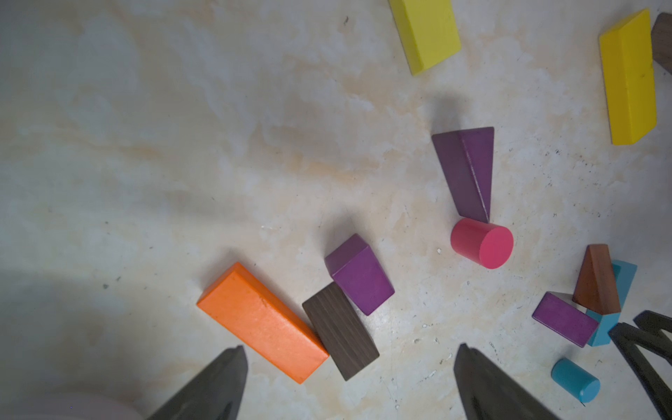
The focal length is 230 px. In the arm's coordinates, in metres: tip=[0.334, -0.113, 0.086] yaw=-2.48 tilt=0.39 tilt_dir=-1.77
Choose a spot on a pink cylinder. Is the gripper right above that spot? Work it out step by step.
Pink cylinder: at (481, 241)
Where the gripper would land: (312, 274)
Gap right in the image: about 0.111 m
Gap up in the image: about 0.022 m
Image right, in the arm's axes = (cos(yaw), sin(yaw)) = (cos(-2.48), sin(-2.48)) = (-0.789, -0.614)
Image up, in the arm's axes = (-sin(yaw), cos(yaw)) = (0.614, -0.789)
Move = gap right * image right + gap up * image up = 0.111 * (-0.789, -0.614) + 0.022 * (0.614, -0.789) = (-0.074, -0.086) m
New position = tip + move = (0.334, -0.113) + (-0.074, -0.086) = (0.260, -0.199) m
Length of the move = sqrt((-0.074)^2 + (-0.086)^2) = 0.113 m
Lined up (within 0.02 m)? 0.113 >= 0.02, so no
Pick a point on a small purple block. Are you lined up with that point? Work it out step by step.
Small purple block: at (353, 266)
Where the gripper would land: (312, 274)
Gap right in the image: about 0.021 m
Gap up in the image: about 0.013 m
Image right, in the arm's axes = (cos(yaw), sin(yaw)) = (cos(-2.48), sin(-2.48)) = (-0.789, -0.614)
Image up, in the arm's axes = (-sin(yaw), cos(yaw)) = (0.614, -0.789)
Move = gap right * image right + gap up * image up = 0.021 * (-0.789, -0.614) + 0.013 * (0.614, -0.789) = (-0.009, -0.023) m
New position = tip + move = (0.334, -0.113) + (-0.009, -0.023) = (0.325, -0.136) m
Length of the move = sqrt((-0.009)^2 + (-0.023)^2) = 0.025 m
Lined up (within 0.02 m)? 0.025 >= 0.02, so no
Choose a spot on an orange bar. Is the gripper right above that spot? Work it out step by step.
Orange bar: at (236, 299)
Where the gripper would land: (312, 274)
Gap right in the image: about -0.049 m
Gap up in the image: about -0.004 m
Image right, in the arm's axes = (cos(yaw), sin(yaw)) = (cos(-2.48), sin(-2.48)) = (-0.789, -0.614)
Image up, in the arm's axes = (-sin(yaw), cos(yaw)) = (0.614, -0.789)
Move = gap right * image right + gap up * image up = -0.049 * (-0.789, -0.614) + (-0.004) * (0.614, -0.789) = (0.036, 0.033) m
New position = tip + move = (0.334, -0.113) + (0.036, 0.033) = (0.370, -0.080) m
Length of the move = sqrt(0.036^2 + 0.033^2) = 0.049 m
Lined up (within 0.02 m)? 0.049 >= 0.02, so no
